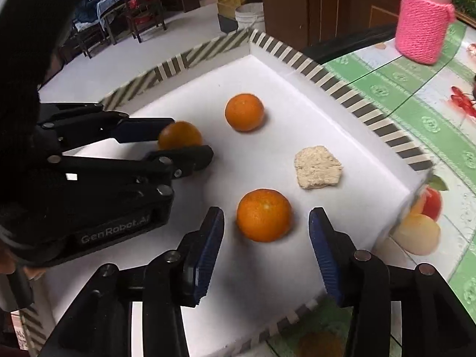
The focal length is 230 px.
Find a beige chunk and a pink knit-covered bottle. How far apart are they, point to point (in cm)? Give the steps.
Beige chunk: pixel (317, 167), depth ≈ 14.4 cm
Pink knit-covered bottle: pixel (426, 15), depth ≈ 19.8 cm
Gap in the image plane ≈ 25.8 cm
Depth gap = 19.8 - 14.4 = 5.4 cm
Straight-line distance = sqrt(gap in the image plane^2 + depth gap^2) = sqrt(25.8^2 + 5.4^2) = 26.4 cm
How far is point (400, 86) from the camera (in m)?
0.23
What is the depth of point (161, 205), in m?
0.09
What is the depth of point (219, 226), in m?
0.11
